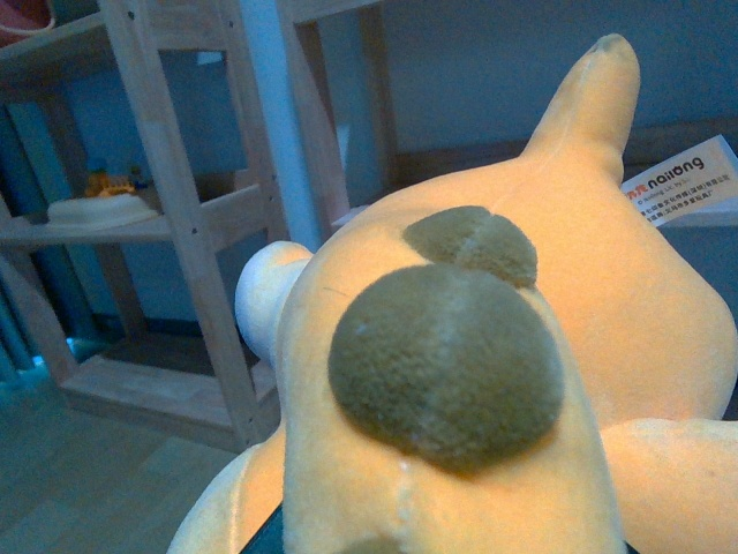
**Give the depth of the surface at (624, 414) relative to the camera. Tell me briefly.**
Around 112 millimetres.

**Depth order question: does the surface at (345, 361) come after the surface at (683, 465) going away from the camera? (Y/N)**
N

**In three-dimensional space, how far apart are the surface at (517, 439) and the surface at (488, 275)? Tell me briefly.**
Close to 24 millimetres.

